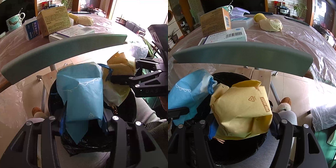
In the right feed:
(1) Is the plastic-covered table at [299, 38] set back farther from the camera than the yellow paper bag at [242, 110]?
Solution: yep
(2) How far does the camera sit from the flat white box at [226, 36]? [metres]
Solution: 0.114 m
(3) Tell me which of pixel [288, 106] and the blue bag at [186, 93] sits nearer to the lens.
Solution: the blue bag at [186, 93]
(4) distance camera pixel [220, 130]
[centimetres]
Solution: 7.6 cm
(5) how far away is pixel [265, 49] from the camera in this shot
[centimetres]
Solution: 9.0 cm
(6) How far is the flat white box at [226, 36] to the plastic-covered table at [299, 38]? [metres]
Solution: 0.157 m
